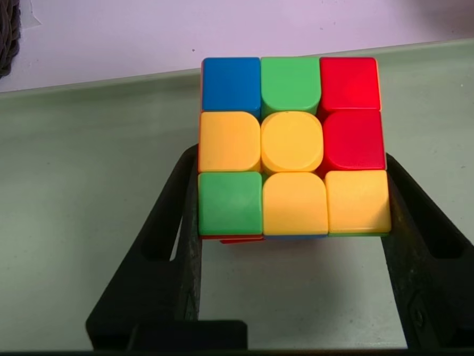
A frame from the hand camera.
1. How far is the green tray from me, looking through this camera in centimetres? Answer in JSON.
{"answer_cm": 15.6}
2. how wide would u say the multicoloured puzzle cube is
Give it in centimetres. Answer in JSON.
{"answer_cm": 5.6}
